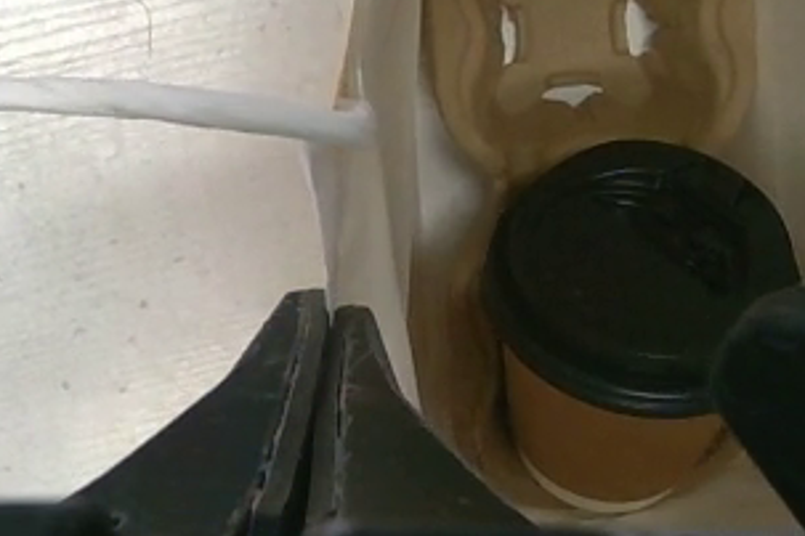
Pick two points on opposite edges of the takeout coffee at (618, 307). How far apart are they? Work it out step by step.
Physical size ≈ 11.2 cm
Opposite edges: (534, 479), (695, 153)
Size in the image = sqrt((695 - 534)^2 + (479 - 153)^2) = 364 px
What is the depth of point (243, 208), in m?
0.378
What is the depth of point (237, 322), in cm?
38.1
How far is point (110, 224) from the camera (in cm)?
36.9
